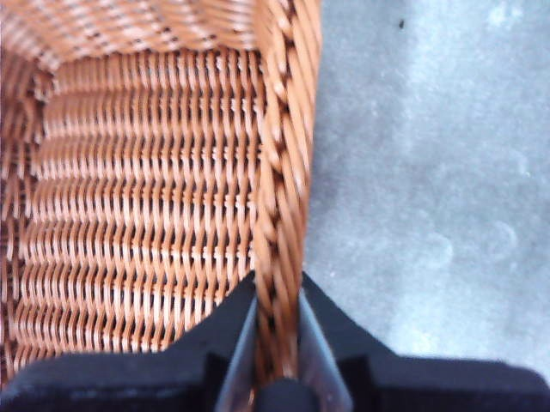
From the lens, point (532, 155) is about 15.2 centimetres away.
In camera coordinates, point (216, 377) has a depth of 7.1 centimetres.
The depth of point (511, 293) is 15.2 centimetres.
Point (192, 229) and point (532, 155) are 14.2 centimetres apart.
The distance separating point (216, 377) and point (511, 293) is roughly 13.0 centimetres.
